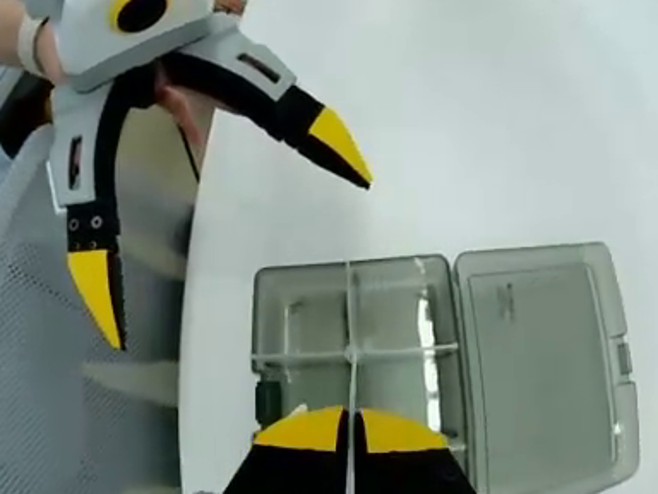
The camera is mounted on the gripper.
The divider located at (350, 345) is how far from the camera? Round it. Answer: Around 9 inches
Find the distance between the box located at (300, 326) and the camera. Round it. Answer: Around 10 inches
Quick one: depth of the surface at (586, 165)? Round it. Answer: Around 10 inches
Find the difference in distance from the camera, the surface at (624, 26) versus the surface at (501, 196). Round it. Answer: Around 3 inches
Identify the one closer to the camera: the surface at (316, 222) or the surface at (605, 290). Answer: The surface at (605, 290)
